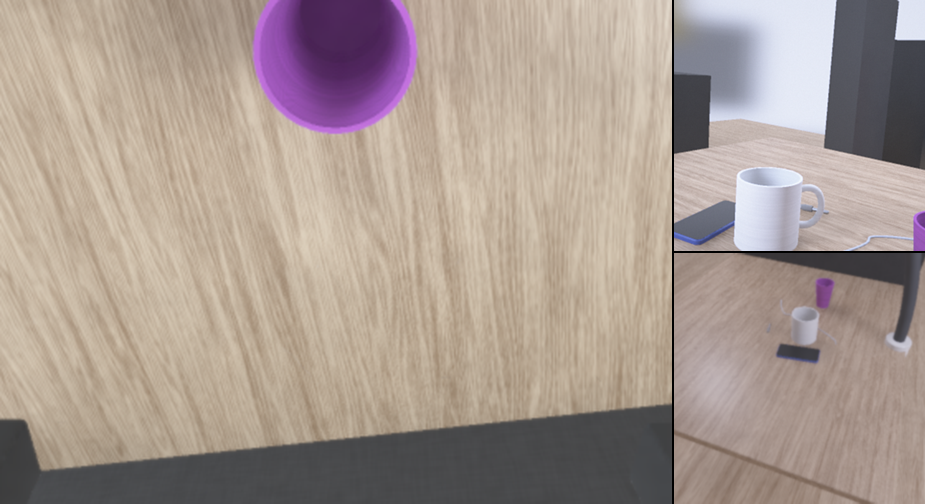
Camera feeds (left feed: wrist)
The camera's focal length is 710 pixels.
Operator: Tell me how much more distant pixel <317, 500> is than the cup near <335, 48>. Answer in cm. Answer in a sentence.
Robot: The distance from the camera to pixel <317, 500> minus the distance to the cup near <335, 48> comes out to 11.0 cm.
Operator: depth from camera for pixel <80, 32>
Answer in cm. Answer in a sentence.
Robot: Seen from the camera, pixel <80, 32> lies at a depth of 42.9 cm.
Operator: Distance from the cup near <335, 48> to pixel <317, 500>? Answer in cm. Answer in a sentence.
Robot: distance from pixel <317, 500> to the cup near <335, 48> is roughly 32.9 cm
